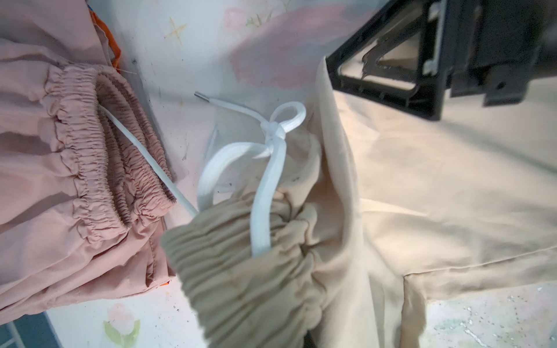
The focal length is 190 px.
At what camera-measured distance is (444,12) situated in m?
0.090

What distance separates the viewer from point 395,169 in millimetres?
223

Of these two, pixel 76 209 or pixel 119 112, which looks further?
pixel 119 112

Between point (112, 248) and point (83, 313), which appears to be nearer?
point (112, 248)

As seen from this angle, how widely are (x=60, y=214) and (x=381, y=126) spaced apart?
323 mm

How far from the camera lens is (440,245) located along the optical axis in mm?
225

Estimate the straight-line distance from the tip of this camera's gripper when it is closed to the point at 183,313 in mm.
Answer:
237

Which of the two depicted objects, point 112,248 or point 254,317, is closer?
point 254,317

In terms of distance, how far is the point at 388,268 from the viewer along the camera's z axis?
236 mm

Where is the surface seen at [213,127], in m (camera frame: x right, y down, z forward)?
(-0.070, -0.068, 0.234)

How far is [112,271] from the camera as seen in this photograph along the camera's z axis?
0.206 metres

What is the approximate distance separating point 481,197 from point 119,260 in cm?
38.9

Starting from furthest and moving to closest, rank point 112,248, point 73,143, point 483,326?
point 483,326 > point 112,248 > point 73,143

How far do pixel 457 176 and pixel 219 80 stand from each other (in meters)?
0.287

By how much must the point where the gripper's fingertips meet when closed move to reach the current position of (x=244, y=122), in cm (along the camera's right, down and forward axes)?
(-3.2, -12.4, 13.7)

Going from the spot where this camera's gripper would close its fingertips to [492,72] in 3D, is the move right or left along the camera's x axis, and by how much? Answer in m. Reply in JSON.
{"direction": "right", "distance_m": 0.104}

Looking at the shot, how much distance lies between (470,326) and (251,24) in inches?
16.95

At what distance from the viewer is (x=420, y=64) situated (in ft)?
0.346

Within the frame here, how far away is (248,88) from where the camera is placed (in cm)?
22.6

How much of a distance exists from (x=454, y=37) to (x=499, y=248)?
0.241 meters

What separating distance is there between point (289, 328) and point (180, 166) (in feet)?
0.729

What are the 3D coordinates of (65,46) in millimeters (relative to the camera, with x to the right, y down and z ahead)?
(-203, -132, 193)

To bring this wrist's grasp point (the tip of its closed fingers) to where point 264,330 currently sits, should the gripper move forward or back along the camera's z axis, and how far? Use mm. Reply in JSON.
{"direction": "back", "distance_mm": 26}

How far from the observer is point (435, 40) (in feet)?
0.325

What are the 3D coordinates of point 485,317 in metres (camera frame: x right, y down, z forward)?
(0.266, 0.149, 0.241)

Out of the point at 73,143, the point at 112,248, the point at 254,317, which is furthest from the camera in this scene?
the point at 112,248

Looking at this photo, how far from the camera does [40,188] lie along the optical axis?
17.3 cm
